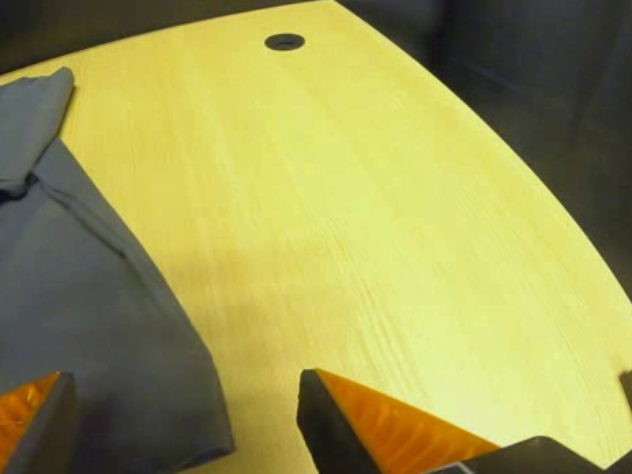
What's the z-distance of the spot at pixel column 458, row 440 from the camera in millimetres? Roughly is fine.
About 104 millimetres.
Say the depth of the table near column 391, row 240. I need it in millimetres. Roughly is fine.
About 350 millimetres.
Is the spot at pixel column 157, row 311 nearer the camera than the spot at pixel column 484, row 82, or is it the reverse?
The spot at pixel column 157, row 311.
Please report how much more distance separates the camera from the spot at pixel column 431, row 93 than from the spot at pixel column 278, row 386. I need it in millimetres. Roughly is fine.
About 208 millimetres.
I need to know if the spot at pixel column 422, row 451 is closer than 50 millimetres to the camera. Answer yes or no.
No.
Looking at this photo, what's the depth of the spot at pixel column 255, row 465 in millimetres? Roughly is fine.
About 237 millimetres.
